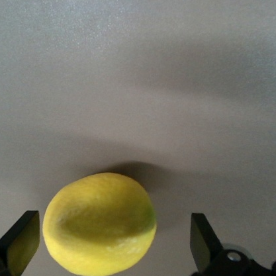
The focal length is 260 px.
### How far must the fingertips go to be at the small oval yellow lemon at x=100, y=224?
Something like 22 millimeters.

